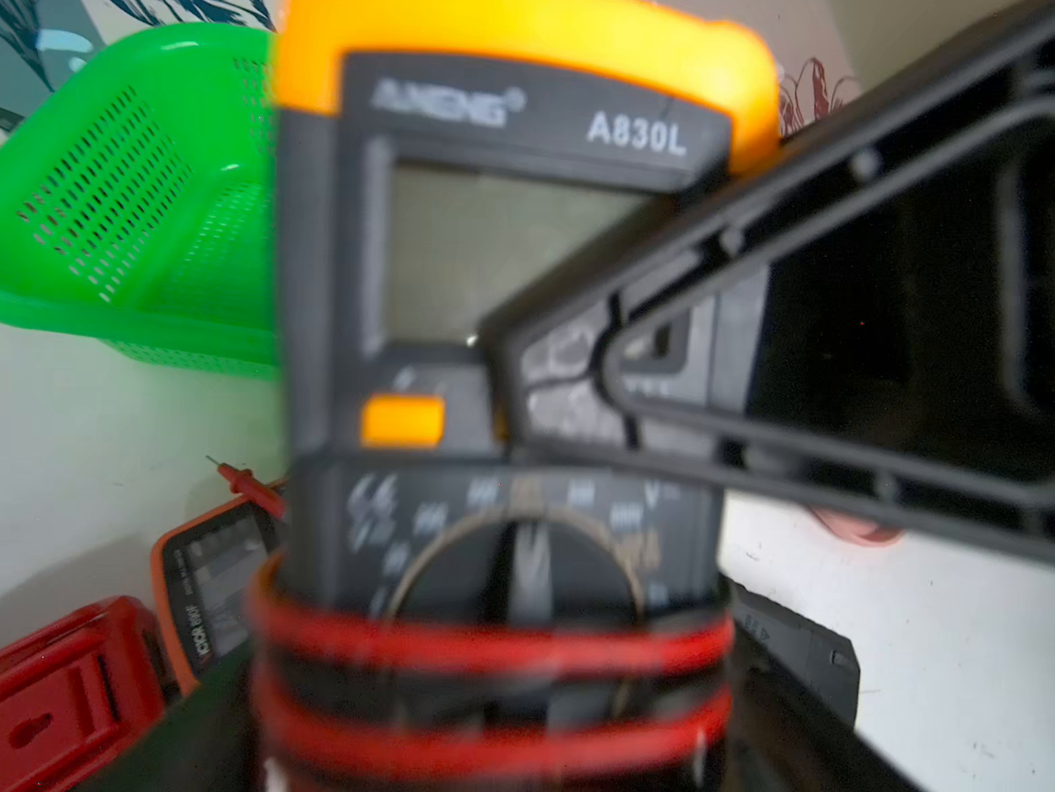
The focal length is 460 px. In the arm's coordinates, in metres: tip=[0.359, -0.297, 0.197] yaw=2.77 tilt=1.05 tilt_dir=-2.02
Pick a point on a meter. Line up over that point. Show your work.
Meter: pixel (511, 227)
Where the gripper would land: (454, 670)
Error right in the image ≈ -0.008 m (measured in the arm's xy plane; from this camera angle, the point appears right of the landing spot)
Error up in the image ≈ 0.037 m
Image right, in the arm's axes = (cos(yaw), sin(yaw)) = (cos(2.77), sin(2.77)) = (-0.932, 0.363)
Image up, in the arm's axes = (-sin(yaw), cos(yaw)) = (-0.363, -0.932)
Move = error right × image right + error up × image up = -0.008 × (-0.932, 0.363) + 0.037 × (-0.363, -0.932) = (-0.006, -0.037) m
New position = tip + move = (0.359, -0.297) + (-0.006, -0.037) = (0.353, -0.334) m
Distance to move = √((-0.006)² + (-0.037)²) = 0.037 m
Lined up to begin with (within 0.02 m)? 0.037 ≥ 0.02, so no
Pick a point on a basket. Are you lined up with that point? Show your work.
Basket: pixel (91, 192)
Where the gripper would land: (454, 670)
Error right in the image ≈ -0.253 m
Error up in the image ≈ 0.248 m
Image right, in the arm's axes = (cos(yaw), sin(yaw)) = (cos(2.77), sin(2.77)) = (-0.932, 0.363)
Image up, in the arm's axes = (-sin(yaw), cos(yaw)) = (-0.363, -0.932)
Move = error right × image right + error up × image up = -0.253 × (-0.932, 0.363) + 0.248 × (-0.363, -0.932) = (0.146, -0.323) m
New position = tip + move = (0.359, -0.297) + (0.146, -0.323) = (0.505, -0.620) m
Distance to move = √(0.146² + (-0.323)²) = 0.354 m
Lined up (within 0.02 m)? 0.354 ≥ 0.02, so no
